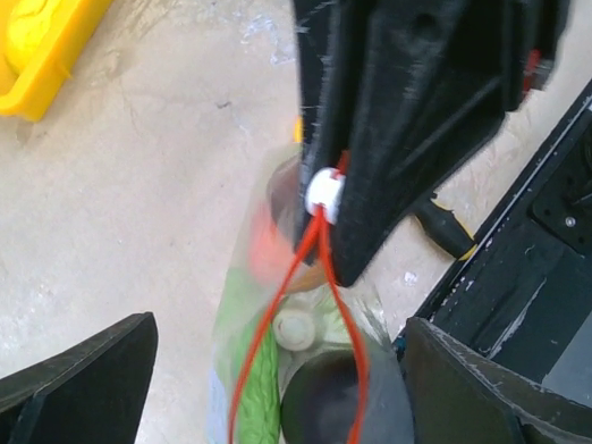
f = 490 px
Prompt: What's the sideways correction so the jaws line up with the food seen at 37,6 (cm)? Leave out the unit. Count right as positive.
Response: -21.2

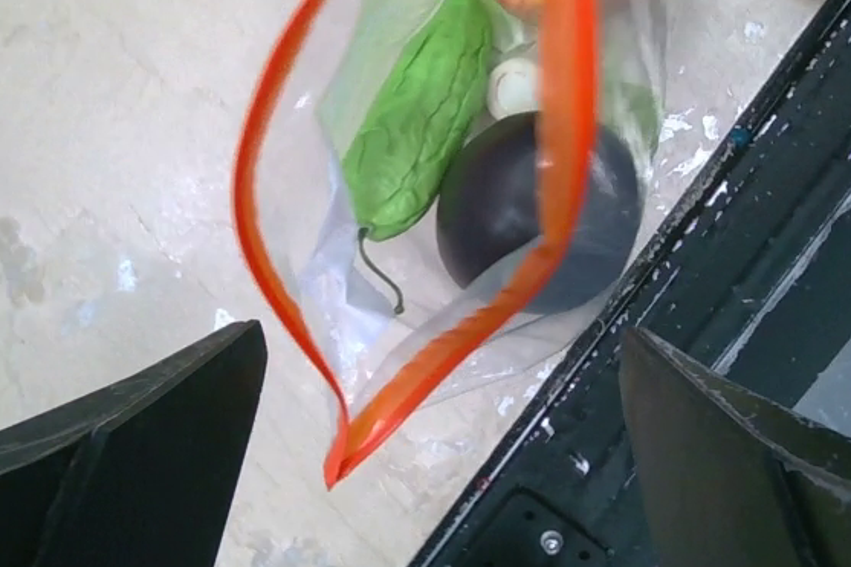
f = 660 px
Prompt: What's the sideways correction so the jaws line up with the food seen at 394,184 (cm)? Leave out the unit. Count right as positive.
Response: -2.3

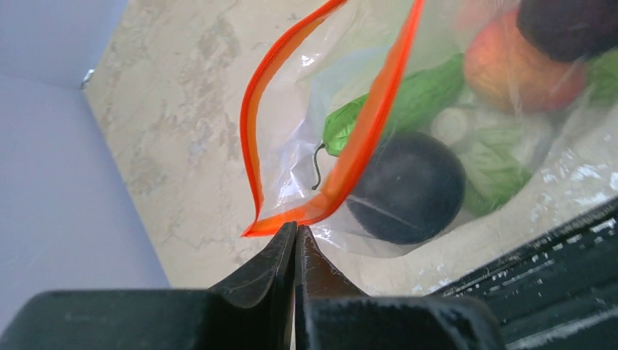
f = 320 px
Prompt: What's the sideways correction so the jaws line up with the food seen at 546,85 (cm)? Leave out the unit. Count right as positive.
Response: 20.5

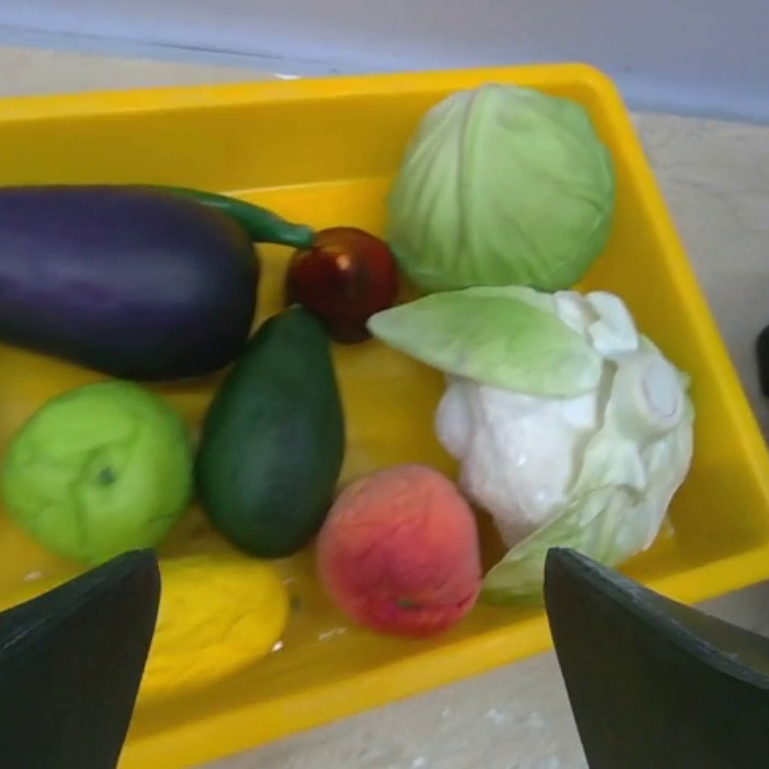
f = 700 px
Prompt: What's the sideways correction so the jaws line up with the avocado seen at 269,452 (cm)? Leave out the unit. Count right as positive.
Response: -2.9

